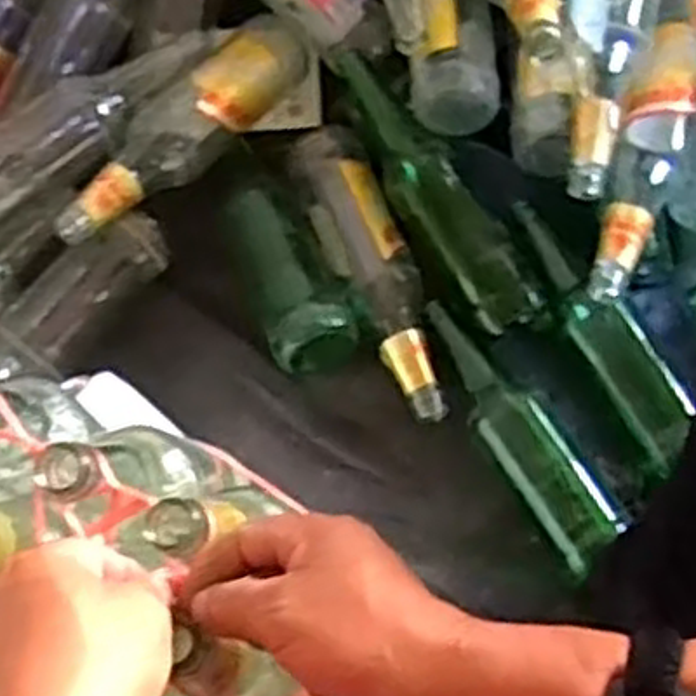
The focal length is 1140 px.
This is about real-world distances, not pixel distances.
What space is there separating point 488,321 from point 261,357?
190mm

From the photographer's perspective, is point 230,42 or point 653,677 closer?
point 653,677

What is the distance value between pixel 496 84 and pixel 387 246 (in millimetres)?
158

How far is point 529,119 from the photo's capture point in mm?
931

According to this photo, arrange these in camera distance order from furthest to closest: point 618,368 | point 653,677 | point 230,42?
point 230,42 > point 618,368 > point 653,677

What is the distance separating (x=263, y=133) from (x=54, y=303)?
234 mm

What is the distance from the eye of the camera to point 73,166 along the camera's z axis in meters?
0.943

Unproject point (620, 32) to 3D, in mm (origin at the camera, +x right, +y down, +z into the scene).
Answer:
(208, -240, 877)

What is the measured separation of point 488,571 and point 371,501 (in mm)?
109

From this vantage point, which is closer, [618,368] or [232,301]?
[618,368]

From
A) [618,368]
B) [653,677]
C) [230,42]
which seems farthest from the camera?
[230,42]

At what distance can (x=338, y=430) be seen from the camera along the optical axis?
93.1 centimetres

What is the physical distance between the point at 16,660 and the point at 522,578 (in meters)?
0.514

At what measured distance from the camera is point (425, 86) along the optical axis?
943 millimetres

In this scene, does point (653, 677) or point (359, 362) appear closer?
point (653, 677)

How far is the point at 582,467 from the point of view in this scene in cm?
86.0

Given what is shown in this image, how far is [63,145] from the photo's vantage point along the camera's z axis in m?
0.940

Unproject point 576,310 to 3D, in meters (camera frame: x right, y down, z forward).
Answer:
(0.190, -0.031, 0.939)

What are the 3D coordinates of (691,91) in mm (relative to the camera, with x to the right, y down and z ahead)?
(262, -195, 868)

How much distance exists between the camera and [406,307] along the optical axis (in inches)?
36.72

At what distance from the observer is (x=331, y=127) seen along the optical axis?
39.25 inches

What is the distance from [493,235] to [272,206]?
18.3 centimetres

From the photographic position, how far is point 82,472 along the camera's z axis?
54.4 cm
